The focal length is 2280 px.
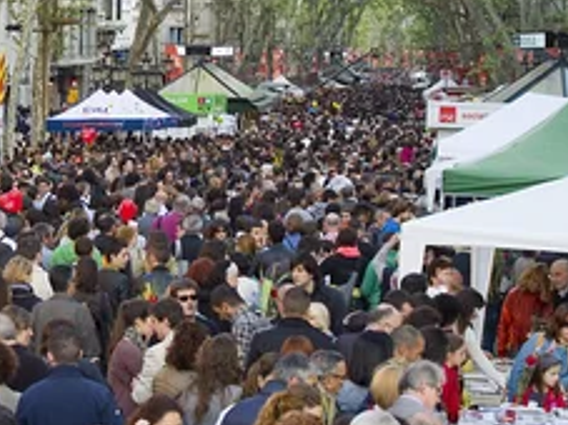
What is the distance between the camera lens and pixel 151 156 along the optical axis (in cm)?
3449

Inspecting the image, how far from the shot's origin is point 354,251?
15963mm

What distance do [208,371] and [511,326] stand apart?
17.8 feet

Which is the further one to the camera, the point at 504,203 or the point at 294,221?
the point at 294,221

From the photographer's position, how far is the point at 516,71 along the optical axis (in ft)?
209

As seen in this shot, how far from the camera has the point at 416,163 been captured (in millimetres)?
38976

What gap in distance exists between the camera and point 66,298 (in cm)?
1208

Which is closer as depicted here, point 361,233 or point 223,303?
point 223,303

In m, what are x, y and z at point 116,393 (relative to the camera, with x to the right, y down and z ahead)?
(-0.79, 0.86, 10.76)

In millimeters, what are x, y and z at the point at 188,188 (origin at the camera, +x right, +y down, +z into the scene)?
(-1053, -263, 25284)

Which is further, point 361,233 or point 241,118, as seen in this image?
point 241,118

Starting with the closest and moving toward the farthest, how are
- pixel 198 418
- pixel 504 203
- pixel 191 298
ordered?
pixel 198 418 → pixel 191 298 → pixel 504 203

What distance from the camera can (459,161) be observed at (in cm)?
2066

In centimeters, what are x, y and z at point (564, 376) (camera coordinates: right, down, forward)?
(147, 86, 1213)

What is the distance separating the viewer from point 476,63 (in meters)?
78.5

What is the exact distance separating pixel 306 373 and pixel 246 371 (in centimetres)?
86

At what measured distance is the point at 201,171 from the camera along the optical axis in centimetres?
2960

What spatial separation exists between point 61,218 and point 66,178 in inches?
331

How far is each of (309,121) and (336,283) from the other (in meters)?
46.9

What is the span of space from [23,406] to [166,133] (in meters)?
36.9

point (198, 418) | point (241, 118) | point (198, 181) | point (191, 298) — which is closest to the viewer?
point (198, 418)

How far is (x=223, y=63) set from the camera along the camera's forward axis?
78.3 m

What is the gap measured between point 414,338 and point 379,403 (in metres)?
0.84
